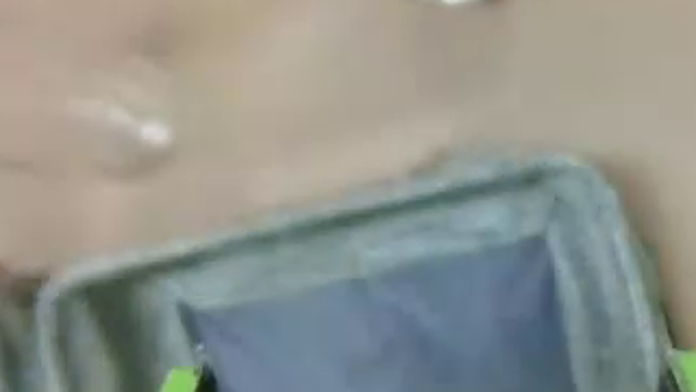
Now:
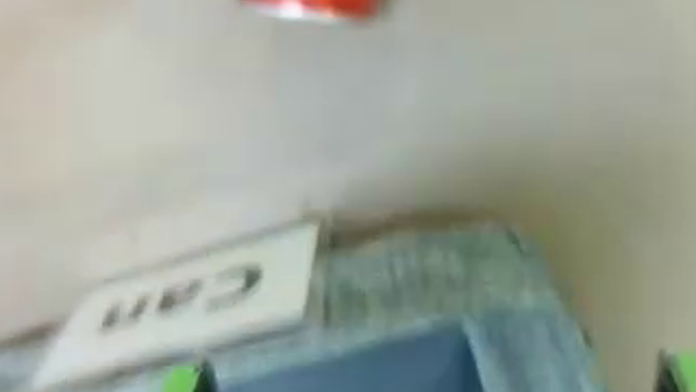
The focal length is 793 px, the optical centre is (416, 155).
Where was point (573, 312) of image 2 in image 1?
[642, 242]
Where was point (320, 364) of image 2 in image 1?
[429, 271]
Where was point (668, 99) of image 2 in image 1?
out of view
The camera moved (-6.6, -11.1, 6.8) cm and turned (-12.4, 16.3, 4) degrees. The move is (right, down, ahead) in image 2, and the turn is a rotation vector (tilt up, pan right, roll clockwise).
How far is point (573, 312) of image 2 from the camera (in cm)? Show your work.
Match in image 1: (642, 242)
Lens distortion: too large to triangulate
Estimated depth: about 32.5 cm
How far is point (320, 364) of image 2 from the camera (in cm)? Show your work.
Match in image 1: (429, 271)
Lens distortion: small
With the camera's turn undone = (429, 271) rotated by (12.4, -16.3, -4) degrees = (201, 105)
Parallax in y = 105 - 364 = -259 px
Pixels from centre = 105 - 155 = -50 px
Depth = (focal length * move down - pixels from centre * move ahead) / parallax = (793 * (-11.1) - (-50) * 6.8) / (-259) = (-8802.3 - (-340)) / (-259) = -8462.3 / (-259) = 32.7 cm
